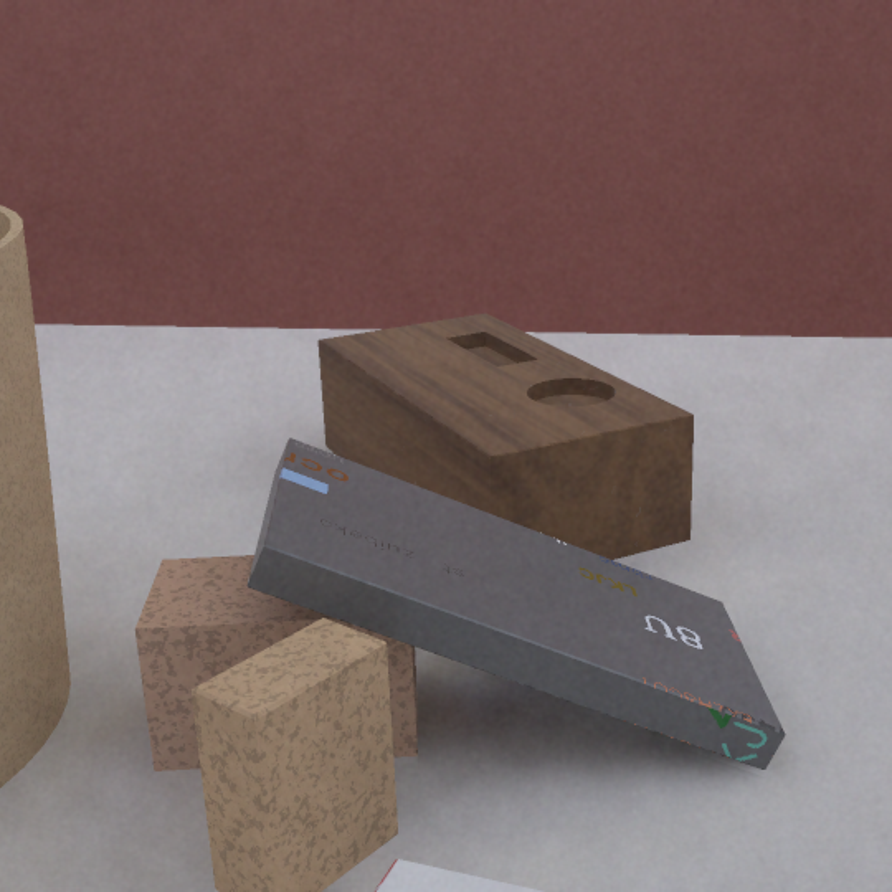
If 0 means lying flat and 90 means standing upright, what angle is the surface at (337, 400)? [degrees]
90
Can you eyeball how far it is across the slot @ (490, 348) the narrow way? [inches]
0.8
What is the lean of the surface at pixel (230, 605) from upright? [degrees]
90
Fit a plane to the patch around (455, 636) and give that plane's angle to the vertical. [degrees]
0
